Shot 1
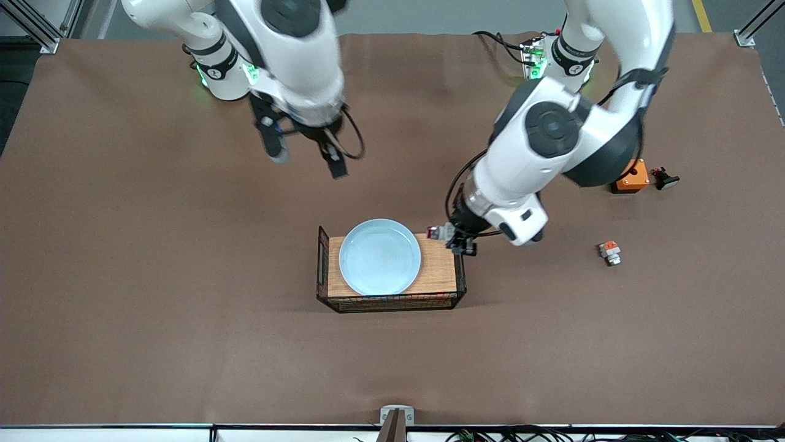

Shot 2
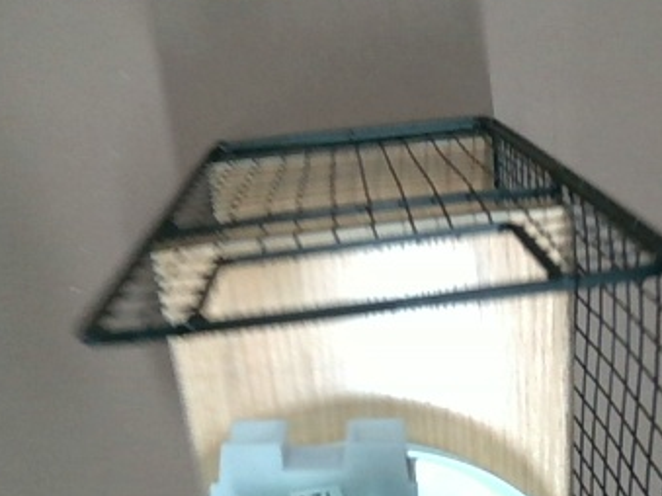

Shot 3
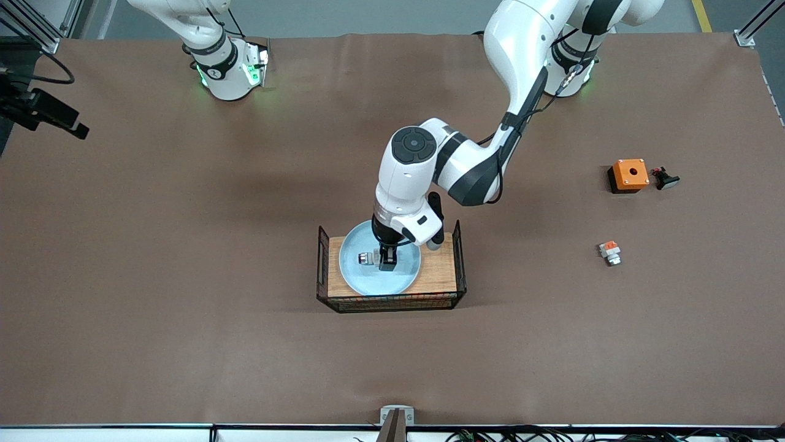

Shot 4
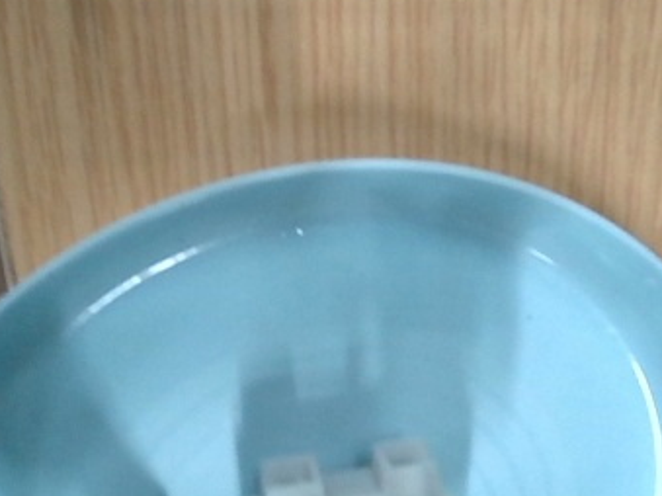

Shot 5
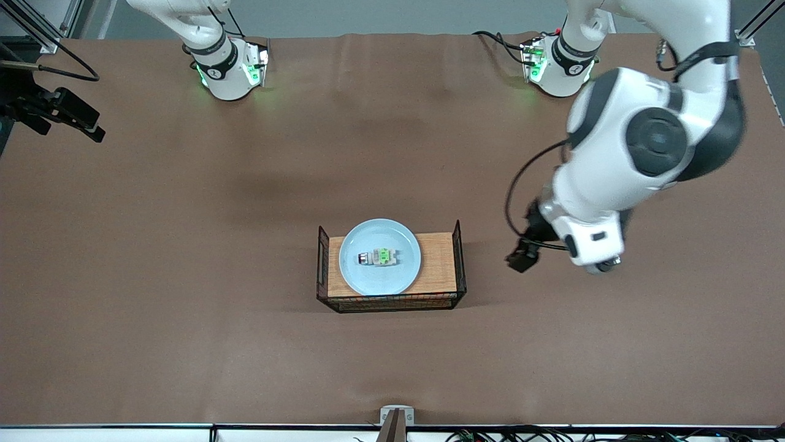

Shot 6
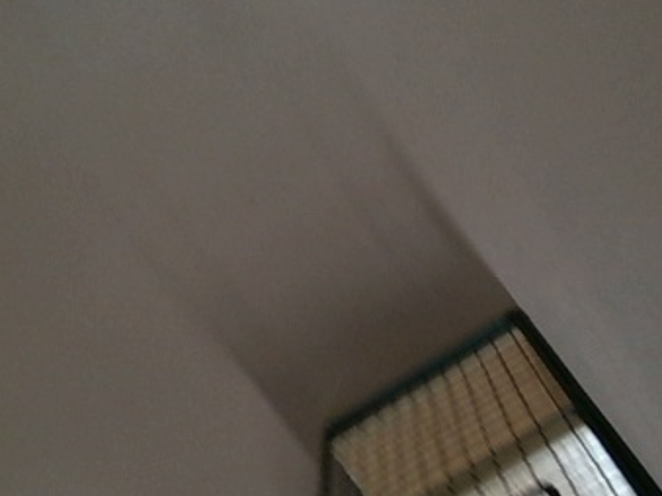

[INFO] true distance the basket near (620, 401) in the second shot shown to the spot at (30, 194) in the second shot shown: 37.9 cm
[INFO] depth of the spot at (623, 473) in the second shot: 49.2 cm
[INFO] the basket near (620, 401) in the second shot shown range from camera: 47.5 cm
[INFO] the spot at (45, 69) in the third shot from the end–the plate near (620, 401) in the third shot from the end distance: 13.3 cm
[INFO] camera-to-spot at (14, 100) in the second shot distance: 41.8 cm
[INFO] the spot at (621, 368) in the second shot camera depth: 46.6 cm
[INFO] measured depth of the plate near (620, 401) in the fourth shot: 16.3 cm
